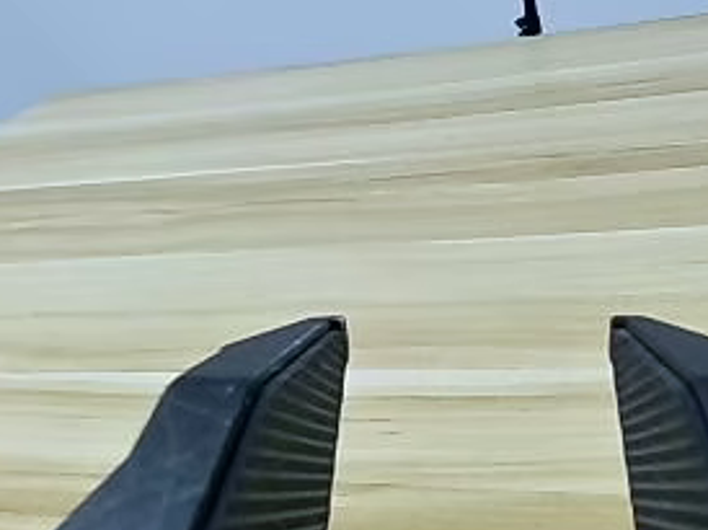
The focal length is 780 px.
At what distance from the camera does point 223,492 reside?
66mm

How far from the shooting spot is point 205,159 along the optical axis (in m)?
0.74

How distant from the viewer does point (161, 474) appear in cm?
6.8

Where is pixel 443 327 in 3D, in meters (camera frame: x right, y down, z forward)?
(0.048, 0.034, 0.421)

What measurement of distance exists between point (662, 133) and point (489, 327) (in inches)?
9.84

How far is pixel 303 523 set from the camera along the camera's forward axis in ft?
0.27

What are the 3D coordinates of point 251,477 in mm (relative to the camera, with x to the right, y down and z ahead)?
(-9, 18, 70)

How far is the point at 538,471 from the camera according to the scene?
316mm

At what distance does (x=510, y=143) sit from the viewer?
605mm

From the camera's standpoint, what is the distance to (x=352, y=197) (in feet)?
1.94

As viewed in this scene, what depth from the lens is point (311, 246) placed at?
1.778 feet

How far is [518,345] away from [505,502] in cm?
10.2

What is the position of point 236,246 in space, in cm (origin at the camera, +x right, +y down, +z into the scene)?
(-8.0, -1.2, 57.2)

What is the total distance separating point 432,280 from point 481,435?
0.458 ft

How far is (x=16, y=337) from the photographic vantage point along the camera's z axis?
54.2 centimetres
